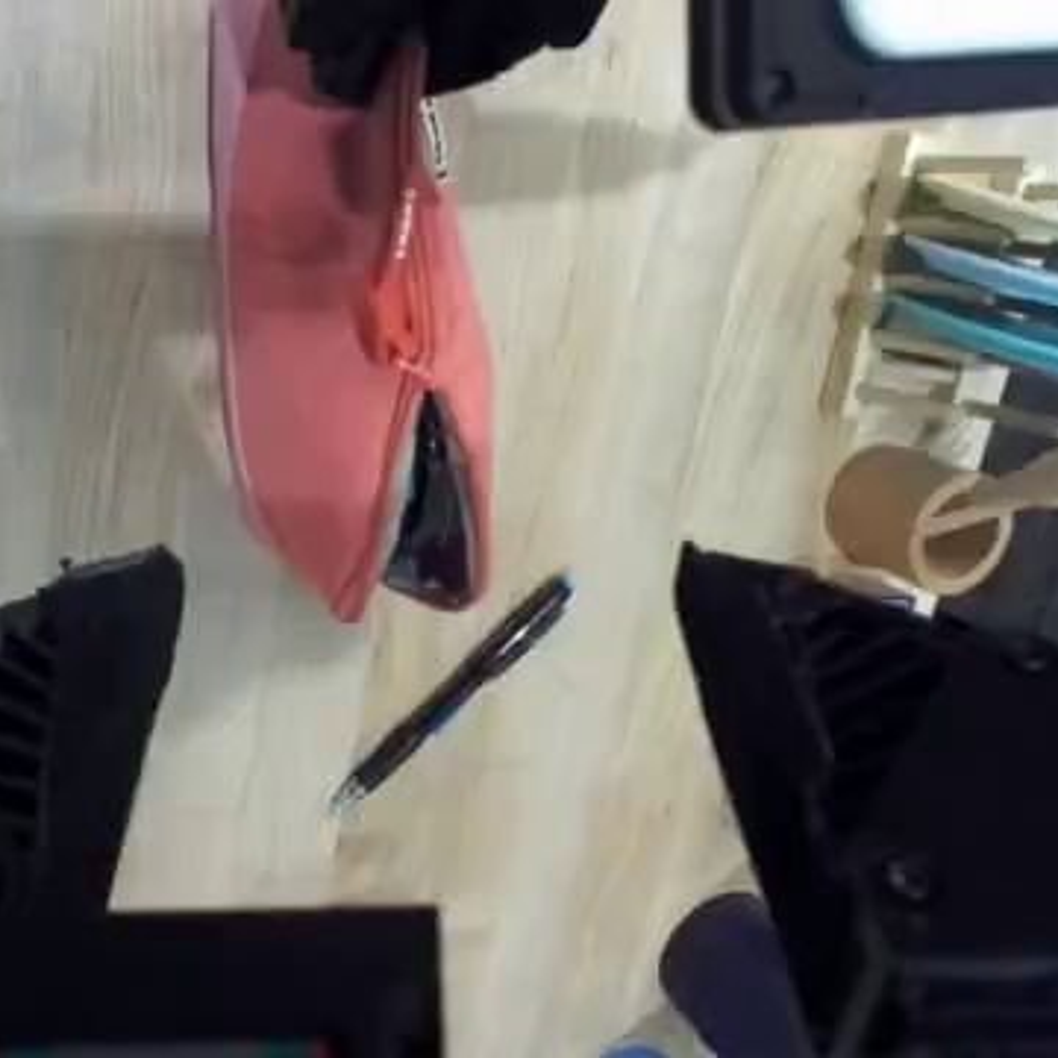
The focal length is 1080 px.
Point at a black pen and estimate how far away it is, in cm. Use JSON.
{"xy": [451, 692], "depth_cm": 47.9}
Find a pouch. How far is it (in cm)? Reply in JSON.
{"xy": [339, 351], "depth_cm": 35.1}
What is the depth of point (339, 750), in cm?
47.3
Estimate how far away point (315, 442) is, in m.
0.365
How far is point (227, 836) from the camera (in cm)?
46.6
